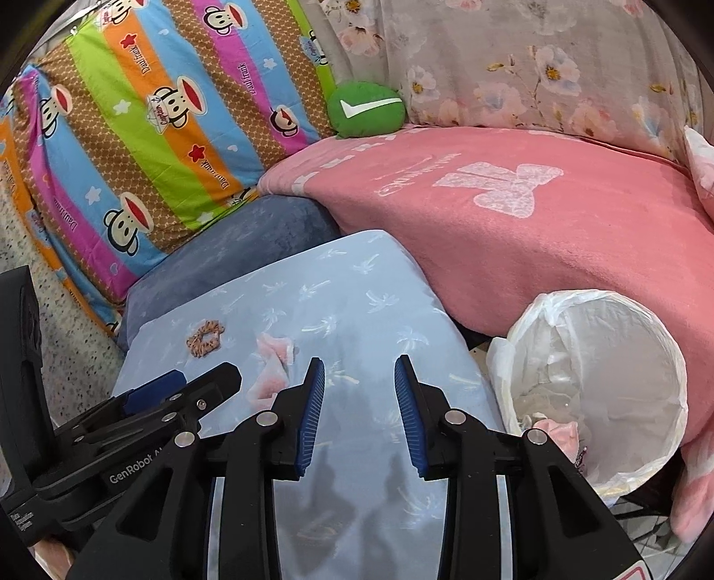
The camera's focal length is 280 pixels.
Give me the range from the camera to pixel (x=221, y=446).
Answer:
Looks like 68 millimeters.
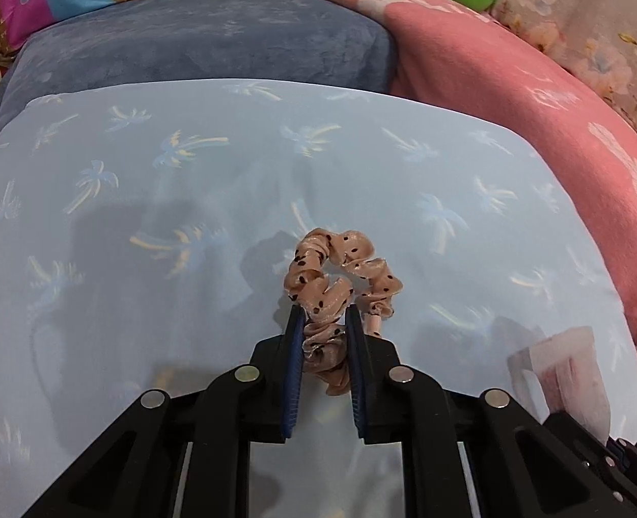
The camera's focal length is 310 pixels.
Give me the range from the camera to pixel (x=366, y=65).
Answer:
Looks like 513 millimeters.
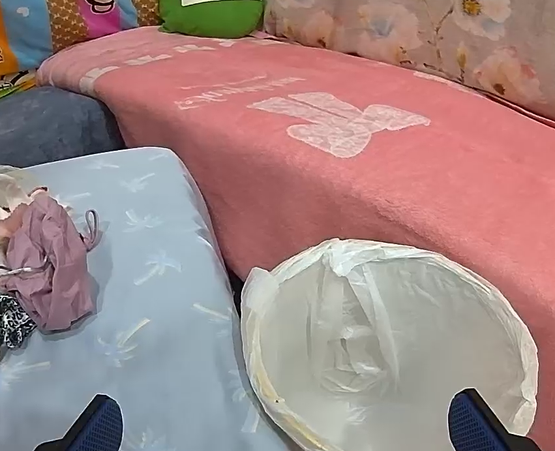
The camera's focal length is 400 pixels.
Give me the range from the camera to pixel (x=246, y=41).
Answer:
Looks like 1130 millimeters.
